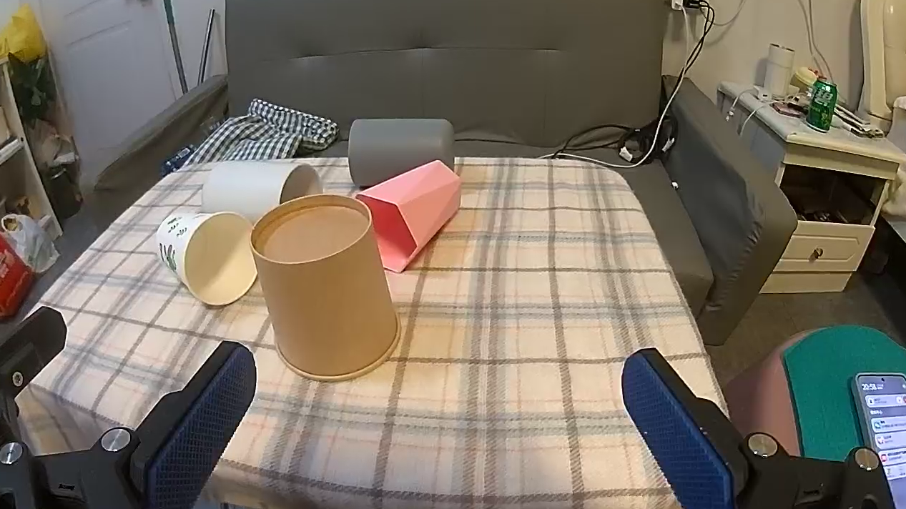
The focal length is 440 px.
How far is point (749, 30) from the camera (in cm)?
91.3
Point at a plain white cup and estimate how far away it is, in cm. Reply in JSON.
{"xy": [259, 187], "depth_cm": 34.4}
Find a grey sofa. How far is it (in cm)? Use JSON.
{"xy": [442, 48], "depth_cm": 98.5}
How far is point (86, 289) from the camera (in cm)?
32.3
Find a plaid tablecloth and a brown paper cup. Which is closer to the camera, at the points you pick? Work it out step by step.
Plaid tablecloth: pixel (513, 312), depth ≈ 30.0 cm
Brown paper cup: pixel (325, 287), depth ≈ 22.4 cm
Depths: 22.4 < 30.0
Closer to the camera: brown paper cup
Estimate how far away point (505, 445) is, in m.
0.212
